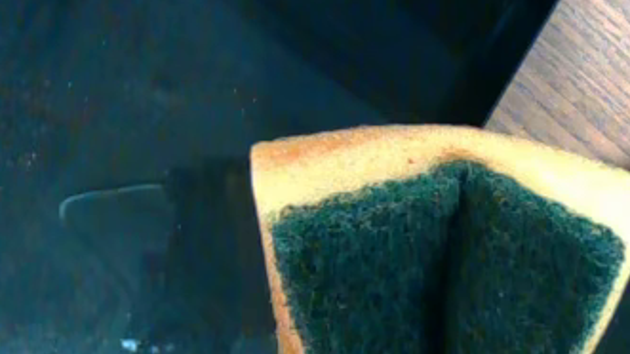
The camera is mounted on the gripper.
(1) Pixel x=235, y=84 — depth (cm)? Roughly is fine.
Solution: 23
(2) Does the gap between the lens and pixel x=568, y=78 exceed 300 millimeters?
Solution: no
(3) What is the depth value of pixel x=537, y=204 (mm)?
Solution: 74
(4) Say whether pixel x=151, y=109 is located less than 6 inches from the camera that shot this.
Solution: no
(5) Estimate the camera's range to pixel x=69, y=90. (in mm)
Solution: 224
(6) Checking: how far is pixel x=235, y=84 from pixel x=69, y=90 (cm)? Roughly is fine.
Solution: 5
